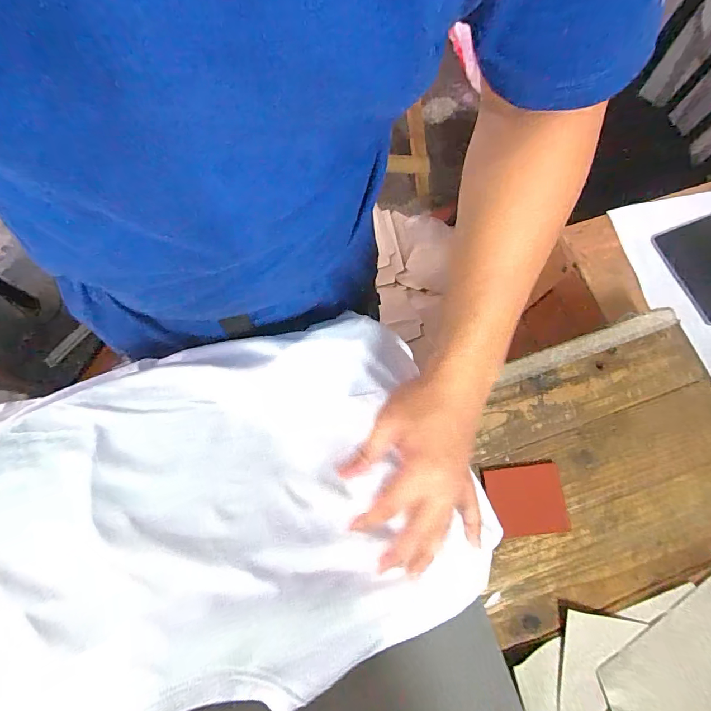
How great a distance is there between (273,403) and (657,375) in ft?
1.60

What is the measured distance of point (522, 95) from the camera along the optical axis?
0.26 m

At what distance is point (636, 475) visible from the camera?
1.600 feet

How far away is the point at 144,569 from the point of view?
33.0cm

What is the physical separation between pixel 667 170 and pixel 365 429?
105.8 cm

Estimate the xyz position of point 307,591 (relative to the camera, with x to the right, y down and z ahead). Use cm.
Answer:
(-3.8, 18.7, 32.4)

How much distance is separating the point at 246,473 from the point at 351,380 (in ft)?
0.41

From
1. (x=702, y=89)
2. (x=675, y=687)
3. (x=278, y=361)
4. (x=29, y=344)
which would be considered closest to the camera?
(x=278, y=361)

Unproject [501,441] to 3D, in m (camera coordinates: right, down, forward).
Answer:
(0.178, 0.105, 0.500)

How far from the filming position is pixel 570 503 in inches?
19.16

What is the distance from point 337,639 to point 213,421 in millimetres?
206

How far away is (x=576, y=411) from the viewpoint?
1.676 feet

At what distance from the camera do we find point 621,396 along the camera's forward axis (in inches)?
20.38

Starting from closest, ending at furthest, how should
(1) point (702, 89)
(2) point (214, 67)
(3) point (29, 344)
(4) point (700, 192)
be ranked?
(2) point (214, 67)
(4) point (700, 192)
(1) point (702, 89)
(3) point (29, 344)

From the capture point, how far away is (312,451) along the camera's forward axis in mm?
362

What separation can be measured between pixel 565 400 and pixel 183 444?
0.45m

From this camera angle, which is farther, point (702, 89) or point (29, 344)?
point (29, 344)

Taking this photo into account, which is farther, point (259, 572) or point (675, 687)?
point (675, 687)

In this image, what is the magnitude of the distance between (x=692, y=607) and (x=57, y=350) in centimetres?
145.7

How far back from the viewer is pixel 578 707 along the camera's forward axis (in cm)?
41.6

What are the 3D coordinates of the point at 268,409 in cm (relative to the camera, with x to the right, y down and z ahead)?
(-8.0, 4.9, 37.1)

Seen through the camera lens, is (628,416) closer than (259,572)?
No

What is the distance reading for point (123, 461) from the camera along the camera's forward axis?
0.36 m
